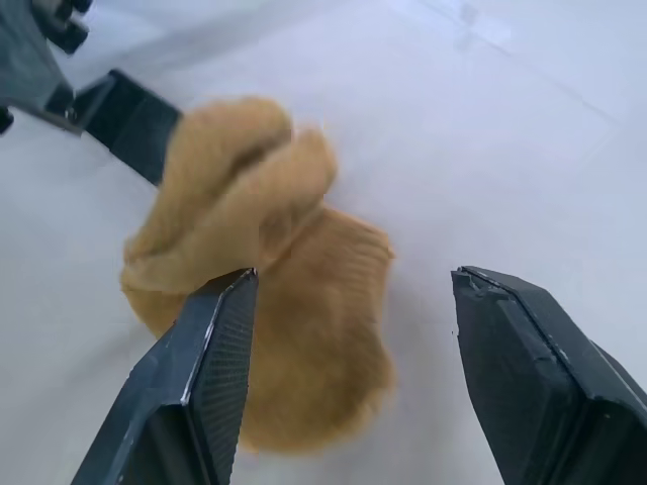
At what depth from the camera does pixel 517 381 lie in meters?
0.07

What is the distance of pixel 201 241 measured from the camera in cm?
9.4

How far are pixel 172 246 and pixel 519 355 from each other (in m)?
0.08

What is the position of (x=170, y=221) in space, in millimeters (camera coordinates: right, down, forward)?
(-36, -6, 96)

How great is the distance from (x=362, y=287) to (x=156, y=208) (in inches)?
2.88

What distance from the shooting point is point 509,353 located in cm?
6.9

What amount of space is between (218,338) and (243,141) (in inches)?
2.13

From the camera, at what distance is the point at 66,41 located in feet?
0.47

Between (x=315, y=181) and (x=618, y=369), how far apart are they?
7.8 centimetres

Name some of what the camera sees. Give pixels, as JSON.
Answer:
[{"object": "mustard sock", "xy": [273, 304]}]

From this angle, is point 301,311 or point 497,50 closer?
point 301,311

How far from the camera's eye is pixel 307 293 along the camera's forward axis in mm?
131

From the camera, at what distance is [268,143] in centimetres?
10.8

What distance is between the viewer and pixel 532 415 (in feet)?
0.21

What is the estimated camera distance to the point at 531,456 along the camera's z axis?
64 mm

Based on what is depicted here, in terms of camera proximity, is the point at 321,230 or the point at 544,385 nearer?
the point at 544,385

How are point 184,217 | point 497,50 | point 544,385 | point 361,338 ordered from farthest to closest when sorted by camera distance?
point 497,50
point 361,338
point 184,217
point 544,385

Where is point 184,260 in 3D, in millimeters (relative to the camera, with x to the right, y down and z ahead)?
(-32, 4, 95)
